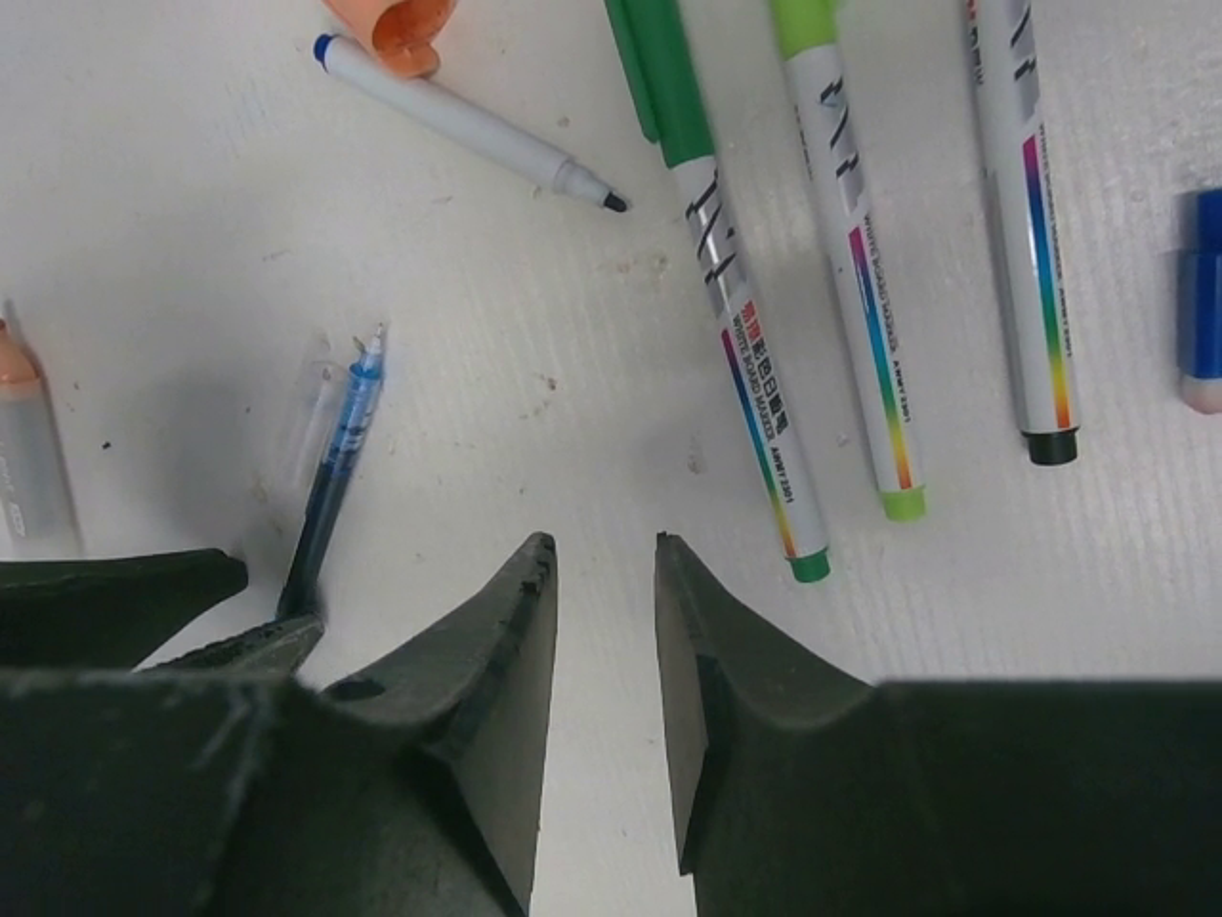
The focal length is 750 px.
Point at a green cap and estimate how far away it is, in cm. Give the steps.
Location: (646, 27)
Endpoints: (630, 86), (694, 69)
Apparent size = sqrt((694 - 630)^2 + (86 - 69)^2) = 66 px
True size: about 1.4 cm
Depth = focal length * true size / apparent size = 750 * 1.4 / 66 = 15.9 cm
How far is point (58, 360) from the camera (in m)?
0.26
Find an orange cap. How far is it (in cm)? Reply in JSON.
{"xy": [396, 29], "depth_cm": 16.7}
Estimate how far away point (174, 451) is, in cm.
25.0
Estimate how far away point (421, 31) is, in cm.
17.3
